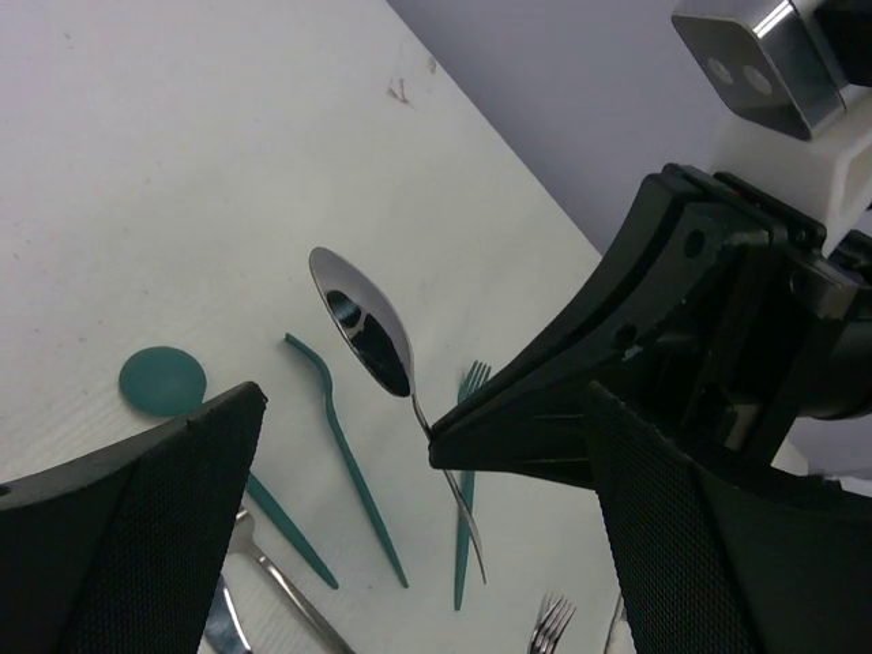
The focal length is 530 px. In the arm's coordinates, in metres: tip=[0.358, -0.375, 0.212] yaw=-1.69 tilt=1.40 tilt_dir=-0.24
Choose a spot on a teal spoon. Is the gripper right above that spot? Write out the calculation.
Teal spoon: pixel (292, 339)
Where the gripper would land: (220, 525)
Error right in the picture ≈ 0.020 m
Error up in the picture ≈ 0.117 m
Picture right, in the arm's axes = (cos(yaw), sin(yaw)) = (cos(-1.69), sin(-1.69)) = (-0.119, -0.993)
Picture up, in the arm's axes = (-sin(yaw), cos(yaw)) = (0.993, -0.119)
Move = error right × picture right + error up × picture up = 0.020 × (-0.119, -0.993) + 0.117 × (0.993, -0.119) = (0.114, -0.034) m
New position = tip + move = (0.358, -0.375) + (0.114, -0.034) = (0.472, -0.409) m
Distance to move = √(0.114² + (-0.034)²) = 0.119 m
Lined up (within 0.02 m)? 0.119 ≥ 0.02, so no
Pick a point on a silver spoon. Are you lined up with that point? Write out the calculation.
Silver spoon: pixel (364, 316)
Where the gripper would land: (220, 525)
Error right in the picture ≈ -0.018 m (measured parallel to the ground, though from here the point appears right of the landing spot)
Error up in the picture ≈ 0.027 m
Picture right, in the arm's axes = (cos(yaw), sin(yaw)) = (cos(-1.69), sin(-1.69)) = (-0.119, -0.993)
Picture up, in the arm's axes = (-sin(yaw), cos(yaw)) = (0.993, -0.119)
Move = error right × picture right + error up × picture up = -0.018 × (-0.119, -0.993) + 0.027 × (0.993, -0.119) = (0.029, 0.015) m
New position = tip + move = (0.358, -0.375) + (0.029, 0.015) = (0.387, -0.360) m
Distance to move = √(0.029² + 0.015²) = 0.033 m
Lined up (within 0.02 m)? 0.033 ≥ 0.02, so no
